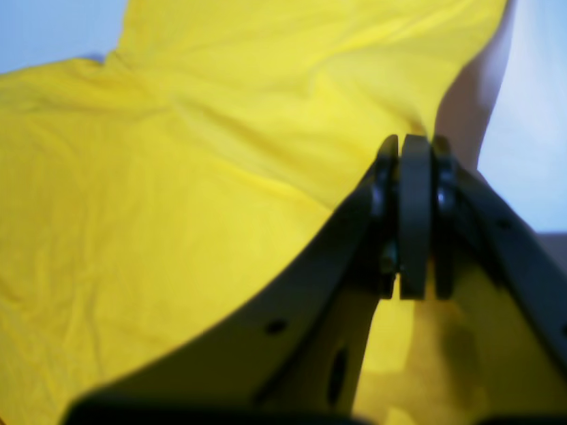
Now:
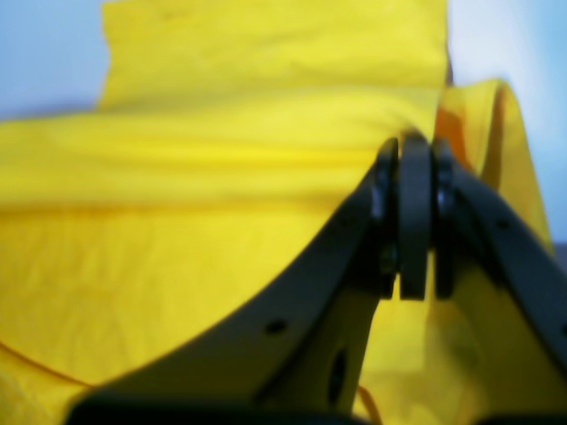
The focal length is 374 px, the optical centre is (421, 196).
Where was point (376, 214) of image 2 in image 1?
on the gripper
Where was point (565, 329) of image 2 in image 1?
on the gripper
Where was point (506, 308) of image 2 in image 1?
on the gripper
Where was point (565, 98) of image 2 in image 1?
out of view
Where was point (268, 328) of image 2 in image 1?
on the gripper
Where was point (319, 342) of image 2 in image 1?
on the gripper
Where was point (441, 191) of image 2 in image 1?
on the gripper
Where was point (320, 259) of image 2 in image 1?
on the gripper
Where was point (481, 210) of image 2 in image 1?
on the gripper
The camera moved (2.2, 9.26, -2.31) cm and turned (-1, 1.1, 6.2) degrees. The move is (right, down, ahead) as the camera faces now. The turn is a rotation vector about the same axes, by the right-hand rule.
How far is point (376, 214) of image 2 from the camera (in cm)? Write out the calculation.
Match in image 1: it moves with the camera, so can't triangulate
Depth by eye ~ 8.9 cm
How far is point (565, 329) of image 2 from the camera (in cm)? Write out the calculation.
Match in image 1: it moves with the camera, so can't triangulate
Depth by eye ~ 5.9 cm
